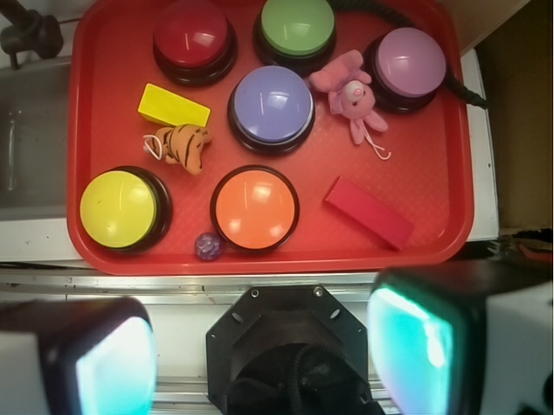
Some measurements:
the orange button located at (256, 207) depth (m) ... 0.26
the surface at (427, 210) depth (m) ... 0.29
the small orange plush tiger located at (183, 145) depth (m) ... 0.25
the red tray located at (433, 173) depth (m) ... 0.30
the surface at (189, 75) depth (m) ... 0.28
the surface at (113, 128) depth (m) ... 0.29
